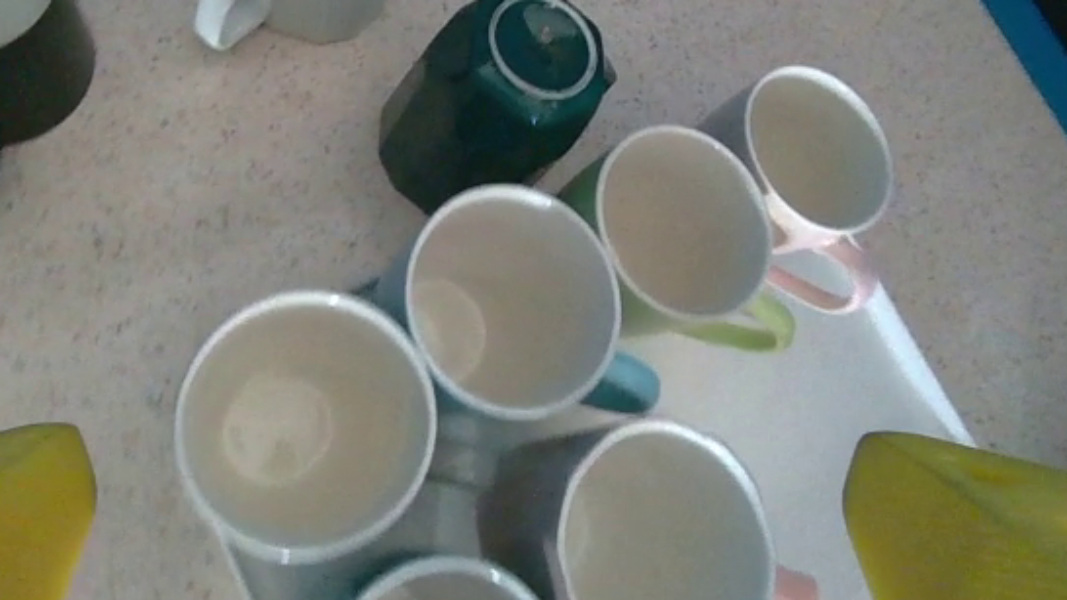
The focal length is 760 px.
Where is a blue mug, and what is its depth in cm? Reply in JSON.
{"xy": [505, 294], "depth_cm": 31.4}
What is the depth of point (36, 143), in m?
0.34
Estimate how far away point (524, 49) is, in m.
0.30
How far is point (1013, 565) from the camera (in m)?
0.07
